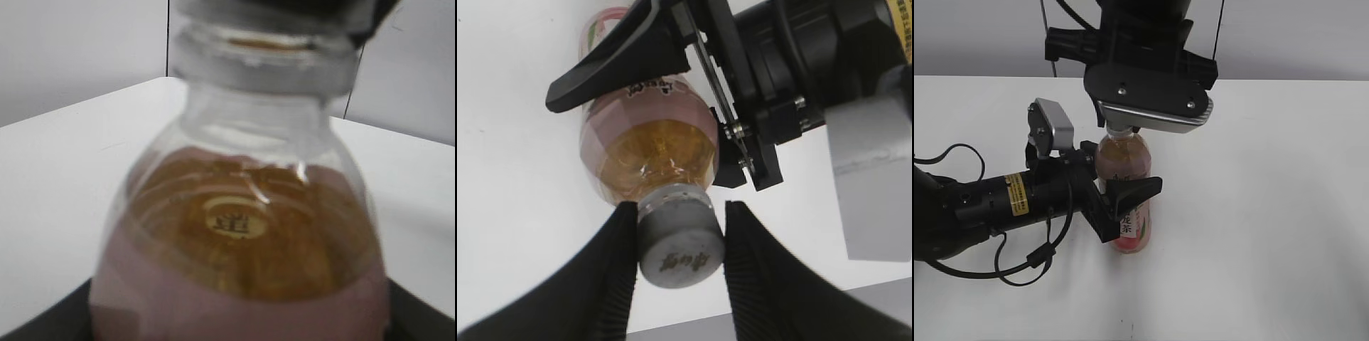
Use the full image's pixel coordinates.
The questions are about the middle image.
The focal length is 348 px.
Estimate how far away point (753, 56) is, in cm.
14.4
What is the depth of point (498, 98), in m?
0.283
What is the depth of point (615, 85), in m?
0.154
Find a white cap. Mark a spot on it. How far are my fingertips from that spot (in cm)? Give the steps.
Where the fingertips would meet: pixel (682, 230), depth ≈ 12.1 cm
White cap: pixel (679, 247), depth ≈ 11.0 cm
Ahead = object depth - fingertip depth = 11.0 - 12.1 = -1.1 cm
Right of the fingertips ≈ -0.1 cm
Down from the fingertips ≈ 0.3 cm
Total distance = sqrt(ahead^2 + right^2 + down^2) = sqrt((-1.1)^2 + (-0.1)^2 + 0.3^2) = 1.1 cm
